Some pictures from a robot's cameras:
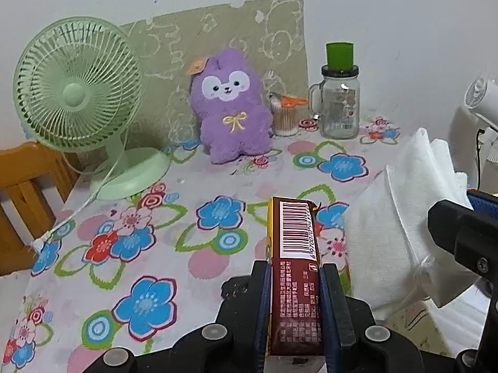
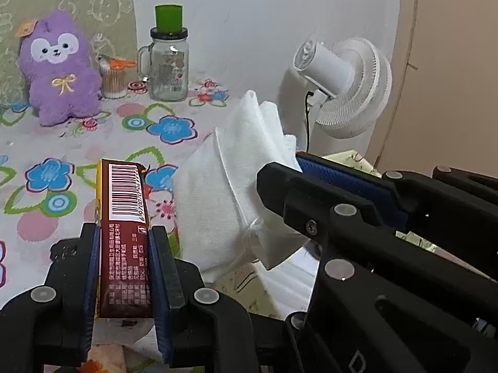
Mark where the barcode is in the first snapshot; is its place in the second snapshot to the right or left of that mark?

left

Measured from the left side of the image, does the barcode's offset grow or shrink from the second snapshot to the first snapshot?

grow

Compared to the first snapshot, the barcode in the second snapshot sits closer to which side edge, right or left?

left

